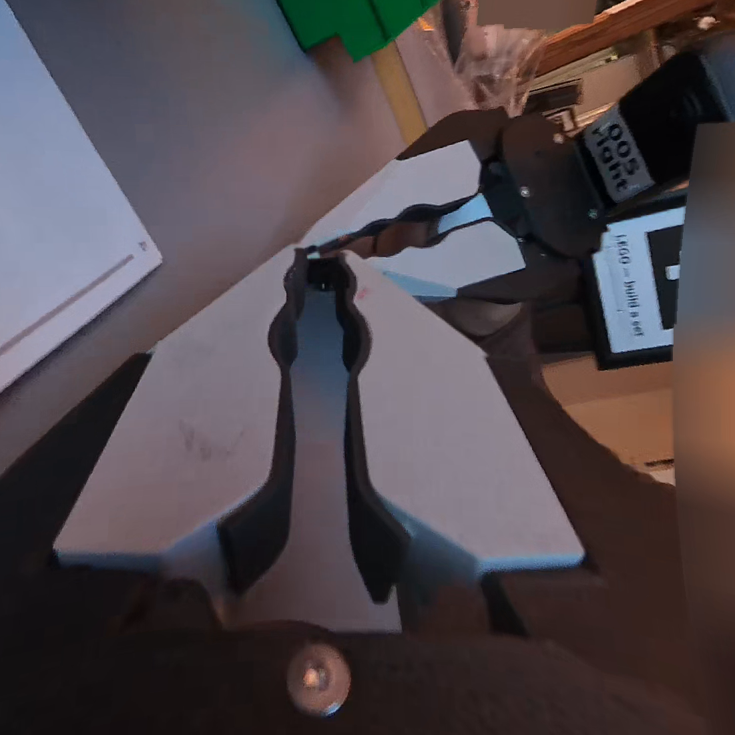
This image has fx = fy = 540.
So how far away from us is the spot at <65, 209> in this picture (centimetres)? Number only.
12.2
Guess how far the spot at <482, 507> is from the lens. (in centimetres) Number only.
7.4
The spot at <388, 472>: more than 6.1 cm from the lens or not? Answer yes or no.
Yes.
